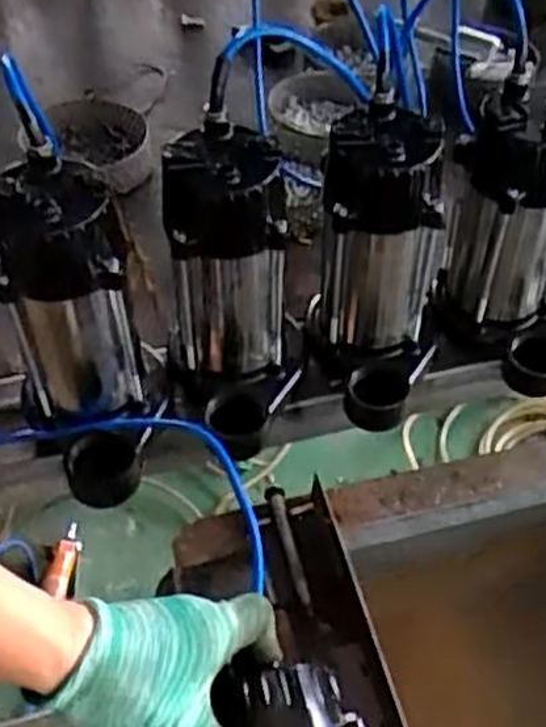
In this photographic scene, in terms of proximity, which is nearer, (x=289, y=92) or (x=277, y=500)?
(x=277, y=500)

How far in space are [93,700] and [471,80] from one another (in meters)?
0.903

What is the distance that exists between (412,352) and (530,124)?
0.740 feet

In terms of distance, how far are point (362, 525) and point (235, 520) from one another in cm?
10.2

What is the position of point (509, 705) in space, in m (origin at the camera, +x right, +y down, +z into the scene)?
(0.210, 0.303, 0.803)

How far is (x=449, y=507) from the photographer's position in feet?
2.465

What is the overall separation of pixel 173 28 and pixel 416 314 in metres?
0.659

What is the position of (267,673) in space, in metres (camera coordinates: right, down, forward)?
(-0.003, 0.188, 0.563)

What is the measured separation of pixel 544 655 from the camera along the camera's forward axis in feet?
2.685

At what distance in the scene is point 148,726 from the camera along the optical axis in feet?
1.621

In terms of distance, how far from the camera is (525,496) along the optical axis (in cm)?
76.4

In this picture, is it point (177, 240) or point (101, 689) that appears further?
point (177, 240)

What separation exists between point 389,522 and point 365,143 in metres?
0.301

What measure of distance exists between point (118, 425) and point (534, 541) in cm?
40.0

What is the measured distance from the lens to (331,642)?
26.29 inches

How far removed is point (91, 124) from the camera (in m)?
1.050

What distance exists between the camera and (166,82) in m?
1.156

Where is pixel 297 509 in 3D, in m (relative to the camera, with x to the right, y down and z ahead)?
(0.020, 0.115, 0.724)

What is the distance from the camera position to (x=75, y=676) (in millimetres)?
479

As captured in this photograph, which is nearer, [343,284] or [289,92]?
[343,284]

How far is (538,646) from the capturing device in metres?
0.823

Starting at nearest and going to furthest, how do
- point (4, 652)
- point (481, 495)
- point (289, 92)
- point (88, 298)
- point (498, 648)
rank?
point (4, 652), point (88, 298), point (481, 495), point (498, 648), point (289, 92)

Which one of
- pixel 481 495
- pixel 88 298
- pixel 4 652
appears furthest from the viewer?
pixel 481 495
